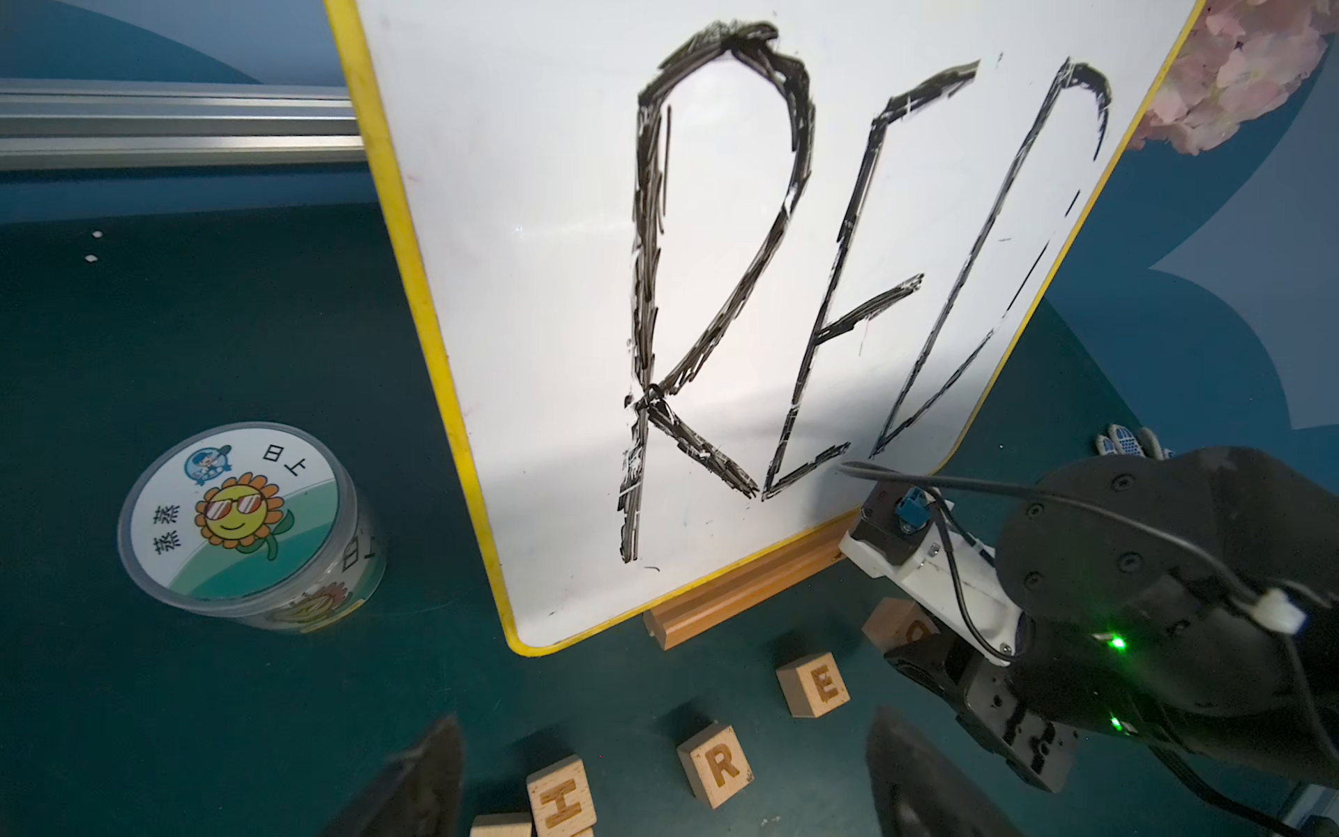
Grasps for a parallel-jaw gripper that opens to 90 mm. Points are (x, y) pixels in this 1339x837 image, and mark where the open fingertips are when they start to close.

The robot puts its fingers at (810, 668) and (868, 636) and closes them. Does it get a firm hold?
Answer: No

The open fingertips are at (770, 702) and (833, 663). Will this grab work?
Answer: Yes

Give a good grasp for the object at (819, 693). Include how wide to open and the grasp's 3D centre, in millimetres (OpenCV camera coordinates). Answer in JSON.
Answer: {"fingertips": [[764, 710], [843, 665]], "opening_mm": 69, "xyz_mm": [99, 148, 319]}

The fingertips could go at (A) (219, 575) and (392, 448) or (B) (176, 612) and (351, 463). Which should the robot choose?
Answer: B

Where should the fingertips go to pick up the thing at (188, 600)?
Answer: [[187, 620], [342, 457]]

